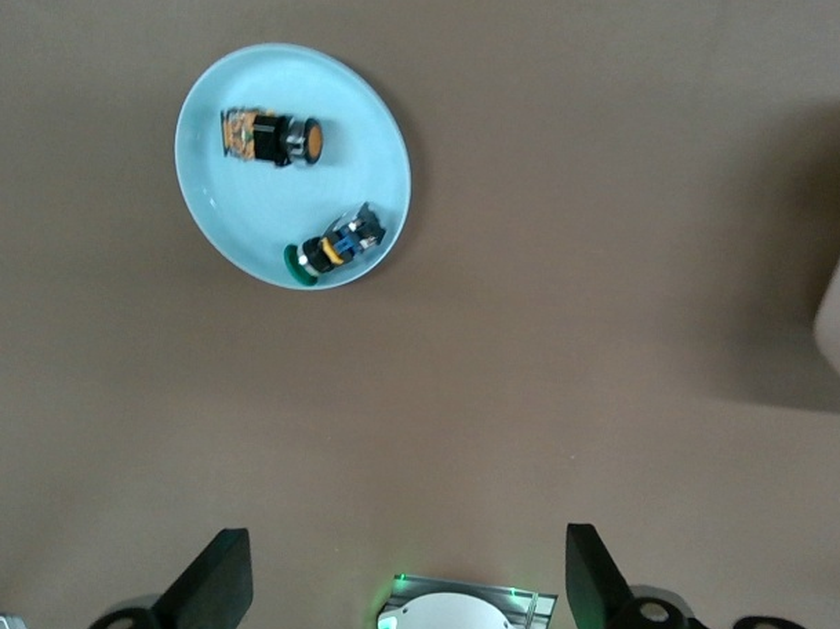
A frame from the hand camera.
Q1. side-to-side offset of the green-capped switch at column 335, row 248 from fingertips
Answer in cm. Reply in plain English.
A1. I'd say 7.5 cm to the left.

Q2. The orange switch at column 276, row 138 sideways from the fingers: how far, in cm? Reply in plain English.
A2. About 11.2 cm to the left.

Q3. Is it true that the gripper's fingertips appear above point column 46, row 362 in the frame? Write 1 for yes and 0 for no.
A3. 0.

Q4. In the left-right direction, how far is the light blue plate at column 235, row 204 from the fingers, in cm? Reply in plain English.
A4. It comes to 16.4 cm to the left.

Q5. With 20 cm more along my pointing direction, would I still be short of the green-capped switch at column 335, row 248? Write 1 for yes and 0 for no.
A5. 1

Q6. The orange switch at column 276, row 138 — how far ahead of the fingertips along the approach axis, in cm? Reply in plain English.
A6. About 23.7 cm.

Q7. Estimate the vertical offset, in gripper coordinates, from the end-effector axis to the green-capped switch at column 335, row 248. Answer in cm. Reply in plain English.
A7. Move the gripper 10.6 cm up.

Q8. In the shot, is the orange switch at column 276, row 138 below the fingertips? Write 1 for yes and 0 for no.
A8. 0.

